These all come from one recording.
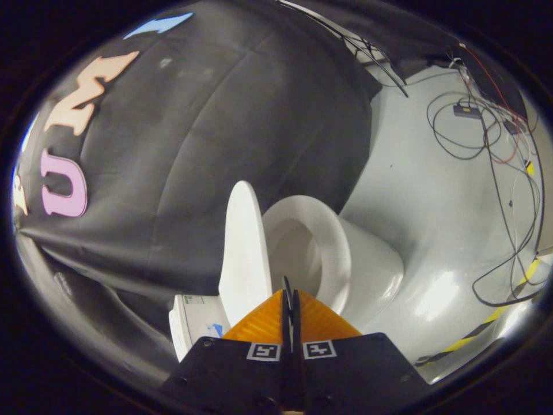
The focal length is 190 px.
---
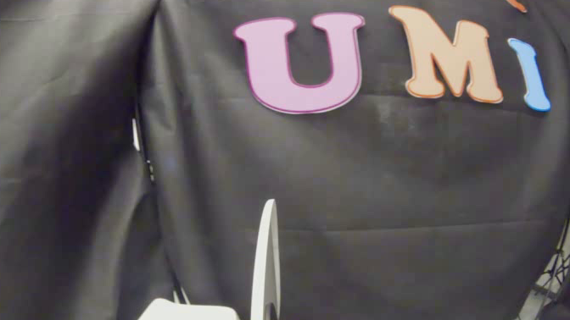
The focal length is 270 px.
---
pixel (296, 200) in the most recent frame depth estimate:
610 millimetres.
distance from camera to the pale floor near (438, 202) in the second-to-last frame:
282 millimetres.
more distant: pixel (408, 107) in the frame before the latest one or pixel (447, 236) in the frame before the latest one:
Pixel (408, 107) in the frame before the latest one.
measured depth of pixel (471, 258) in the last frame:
611 millimetres.
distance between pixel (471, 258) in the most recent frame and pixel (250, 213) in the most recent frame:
652 millimetres.
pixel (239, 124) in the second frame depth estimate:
604 millimetres.
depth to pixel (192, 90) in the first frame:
300 millimetres.
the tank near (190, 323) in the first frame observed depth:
378 millimetres.
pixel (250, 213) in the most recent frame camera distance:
609 millimetres.
